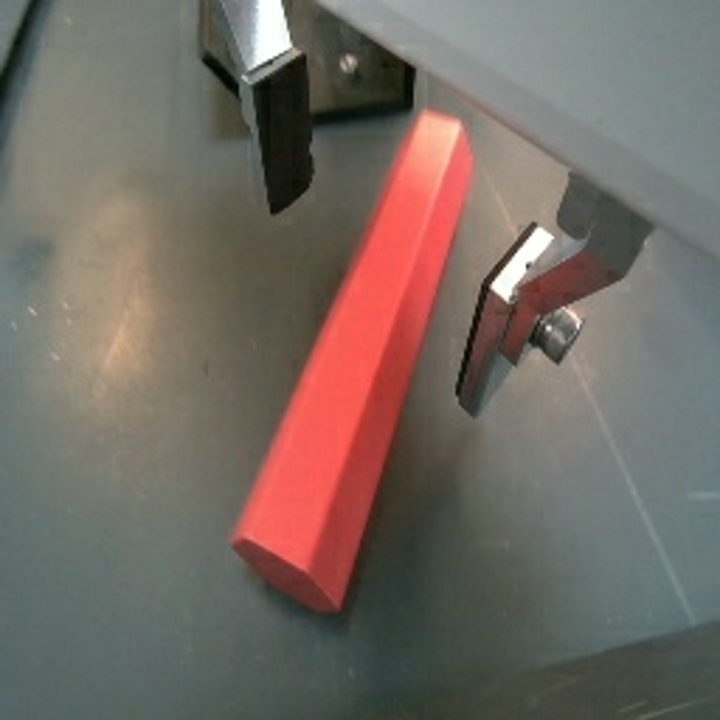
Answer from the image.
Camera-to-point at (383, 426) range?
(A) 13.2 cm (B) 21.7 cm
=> (A) 13.2 cm
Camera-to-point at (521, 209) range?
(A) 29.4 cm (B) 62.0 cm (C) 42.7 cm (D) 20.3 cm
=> (D) 20.3 cm
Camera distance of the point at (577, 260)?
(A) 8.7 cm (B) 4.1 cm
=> (A) 8.7 cm
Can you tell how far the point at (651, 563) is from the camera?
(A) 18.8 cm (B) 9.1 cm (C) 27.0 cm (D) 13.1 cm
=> (D) 13.1 cm
